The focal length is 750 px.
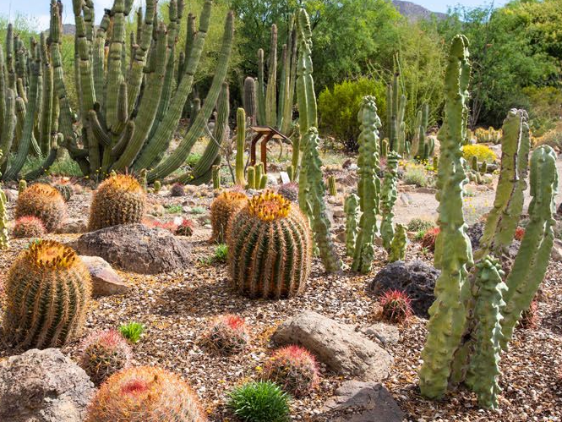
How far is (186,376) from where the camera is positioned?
5.13 metres

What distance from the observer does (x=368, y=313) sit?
6.45 metres

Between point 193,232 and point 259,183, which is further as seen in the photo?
point 259,183

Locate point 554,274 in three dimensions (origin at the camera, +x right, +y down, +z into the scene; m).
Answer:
(2.87, 0.68, 8.28)

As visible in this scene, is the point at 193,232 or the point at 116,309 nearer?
the point at 116,309

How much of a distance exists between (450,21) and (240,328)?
34.7 m

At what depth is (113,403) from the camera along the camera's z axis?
144 inches

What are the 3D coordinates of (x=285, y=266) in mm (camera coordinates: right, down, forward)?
(29, 475, 6401)

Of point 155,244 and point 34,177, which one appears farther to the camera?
point 34,177

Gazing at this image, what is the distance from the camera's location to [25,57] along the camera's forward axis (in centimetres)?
1616

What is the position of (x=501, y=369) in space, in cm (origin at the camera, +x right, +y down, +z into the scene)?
(160, 116, 564)

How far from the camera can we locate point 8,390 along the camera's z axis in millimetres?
4380

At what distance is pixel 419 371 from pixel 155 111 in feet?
29.4

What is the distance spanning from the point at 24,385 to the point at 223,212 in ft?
13.0

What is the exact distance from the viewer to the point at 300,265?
6502 mm

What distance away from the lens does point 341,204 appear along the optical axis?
12.8m

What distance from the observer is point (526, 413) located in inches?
201

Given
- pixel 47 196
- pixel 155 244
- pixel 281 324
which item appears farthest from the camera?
pixel 47 196

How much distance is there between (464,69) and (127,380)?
288 cm

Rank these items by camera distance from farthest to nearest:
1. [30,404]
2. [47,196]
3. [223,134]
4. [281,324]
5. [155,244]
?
[223,134] → [47,196] → [155,244] → [281,324] → [30,404]

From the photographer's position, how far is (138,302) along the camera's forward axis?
6.40 m

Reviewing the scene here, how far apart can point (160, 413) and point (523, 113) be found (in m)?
3.09

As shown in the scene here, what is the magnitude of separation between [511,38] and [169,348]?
32880 millimetres
